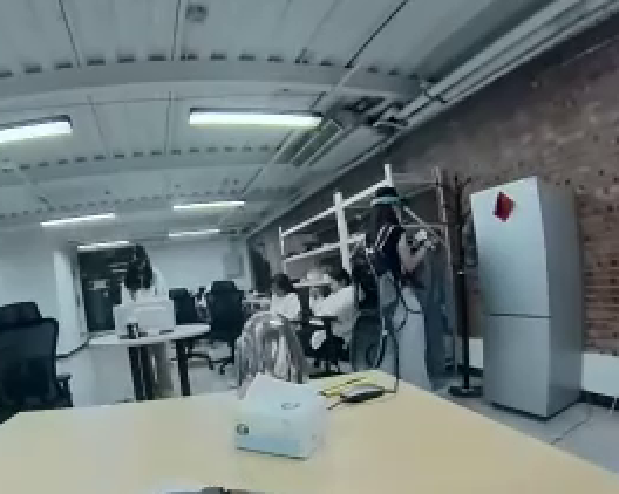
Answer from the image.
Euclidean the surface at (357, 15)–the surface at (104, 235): 4.17 meters
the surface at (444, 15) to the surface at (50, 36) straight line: 2.73 meters
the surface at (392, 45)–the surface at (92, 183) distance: 3.88 meters
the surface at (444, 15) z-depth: 2.53 meters
